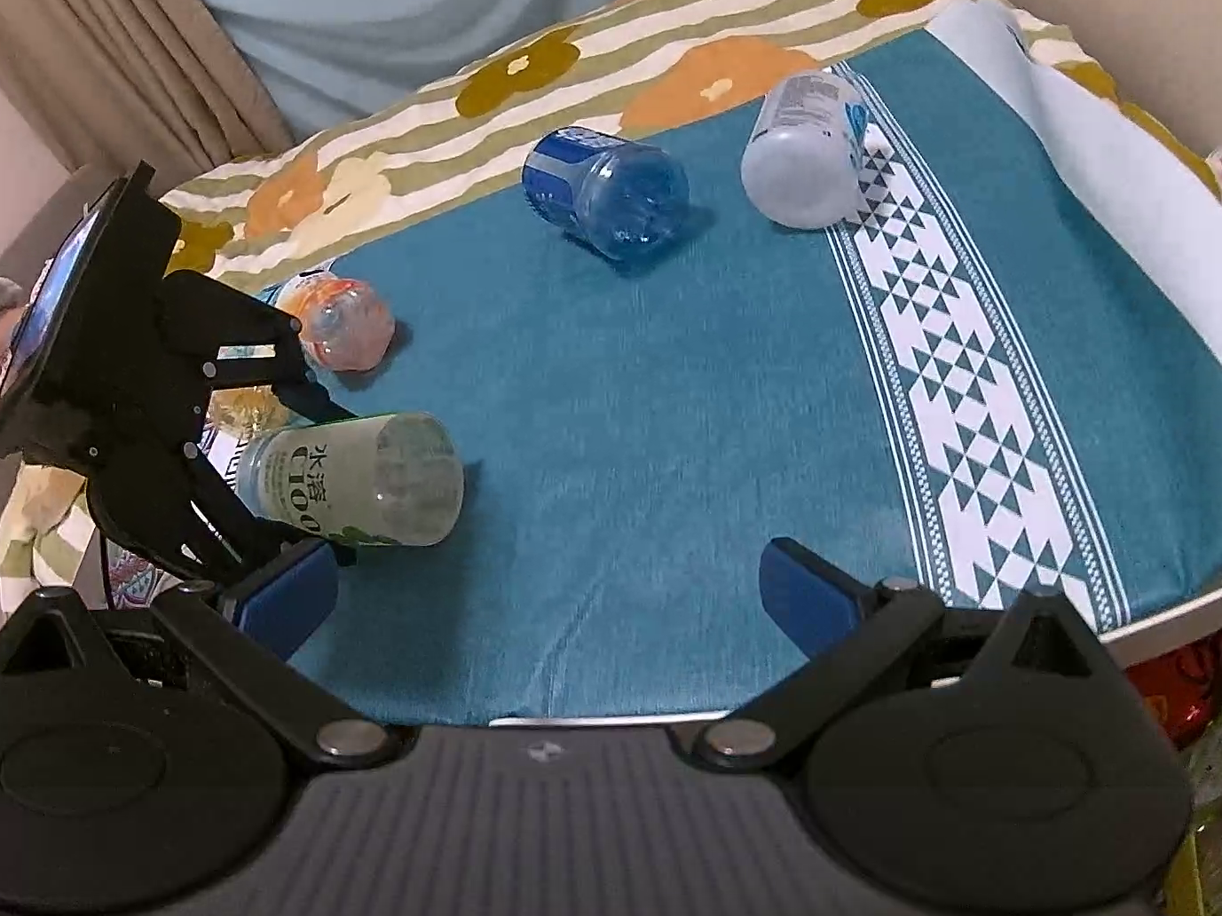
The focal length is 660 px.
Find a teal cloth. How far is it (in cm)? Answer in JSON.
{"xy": [667, 421], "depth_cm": 29.4}
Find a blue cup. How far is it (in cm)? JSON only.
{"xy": [605, 194], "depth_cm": 33.6}
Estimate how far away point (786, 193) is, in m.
0.307
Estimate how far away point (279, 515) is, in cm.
30.4
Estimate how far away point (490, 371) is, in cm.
37.3
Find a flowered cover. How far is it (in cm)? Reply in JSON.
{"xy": [534, 75], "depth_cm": 109.6}
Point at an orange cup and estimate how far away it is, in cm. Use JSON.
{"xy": [343, 319], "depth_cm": 40.2}
